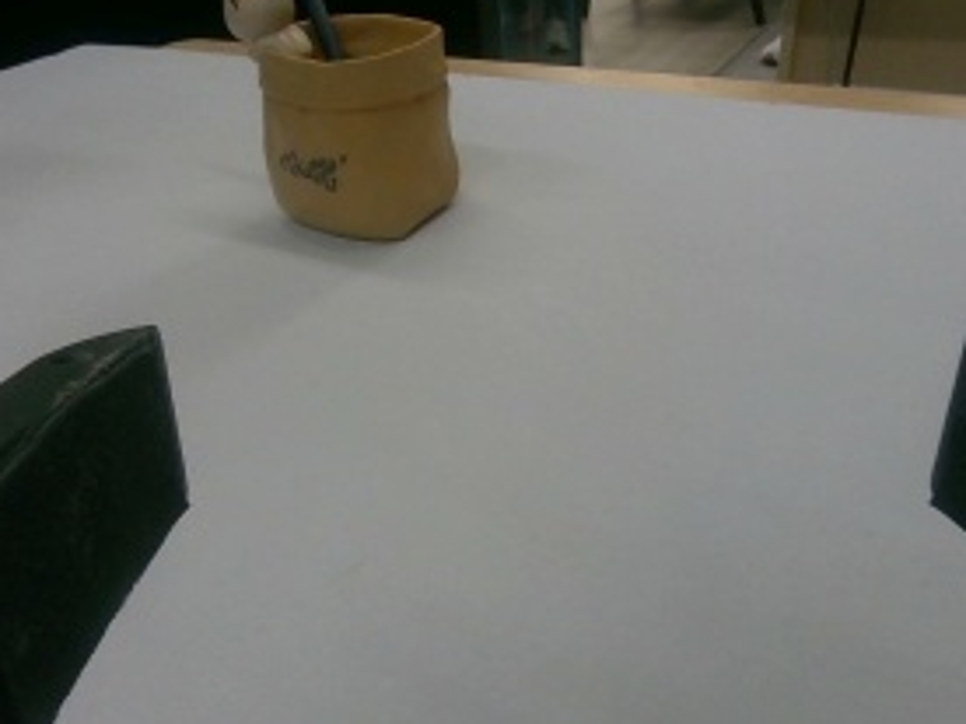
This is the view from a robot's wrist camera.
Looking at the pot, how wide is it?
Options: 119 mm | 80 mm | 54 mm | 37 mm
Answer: 80 mm
